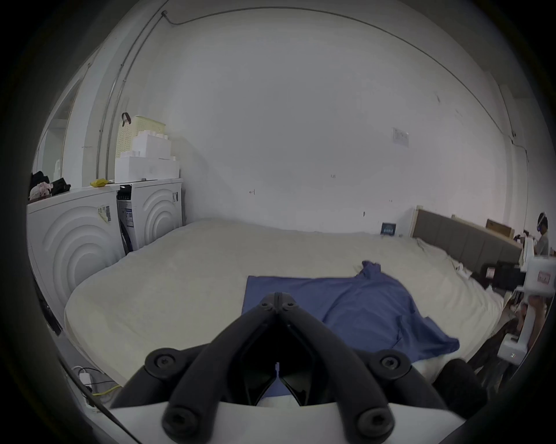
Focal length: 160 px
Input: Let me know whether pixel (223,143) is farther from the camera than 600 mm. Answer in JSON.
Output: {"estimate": true}
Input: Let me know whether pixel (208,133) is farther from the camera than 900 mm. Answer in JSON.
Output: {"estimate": true}
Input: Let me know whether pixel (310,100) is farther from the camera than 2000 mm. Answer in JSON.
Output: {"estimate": false}
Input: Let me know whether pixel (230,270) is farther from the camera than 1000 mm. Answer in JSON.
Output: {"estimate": false}
